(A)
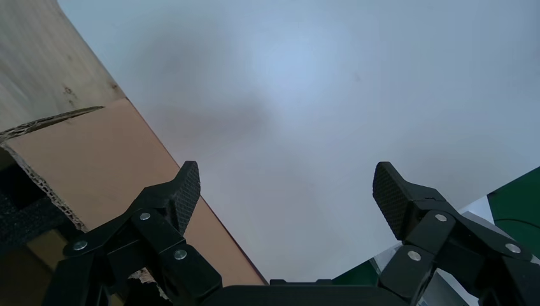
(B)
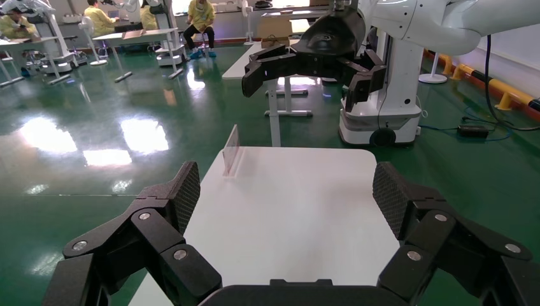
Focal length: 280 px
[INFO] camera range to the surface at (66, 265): 82 millimeters
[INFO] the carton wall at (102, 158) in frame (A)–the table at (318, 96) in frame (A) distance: 245 millimeters
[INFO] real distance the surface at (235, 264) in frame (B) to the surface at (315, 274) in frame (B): 174 millimeters
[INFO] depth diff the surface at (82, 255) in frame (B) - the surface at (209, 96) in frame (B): -3097 millimeters
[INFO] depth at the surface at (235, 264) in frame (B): 603 millimeters
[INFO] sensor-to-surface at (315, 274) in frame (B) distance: 590 millimeters
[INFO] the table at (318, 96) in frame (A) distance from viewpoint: 347 millimeters
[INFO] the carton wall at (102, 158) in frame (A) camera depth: 231 millimeters
